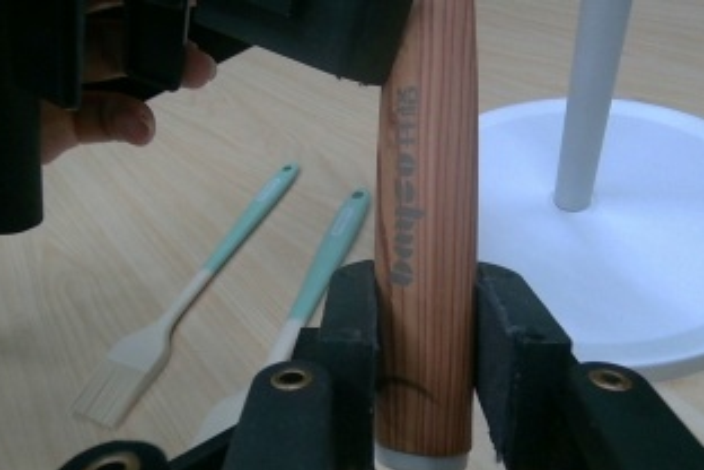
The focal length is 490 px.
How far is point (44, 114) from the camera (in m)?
0.167
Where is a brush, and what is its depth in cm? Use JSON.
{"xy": [138, 355], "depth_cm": 25.1}
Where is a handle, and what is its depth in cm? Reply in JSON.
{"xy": [341, 233], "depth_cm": 28.3}
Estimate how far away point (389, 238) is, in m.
0.085
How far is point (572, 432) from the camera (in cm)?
6.8
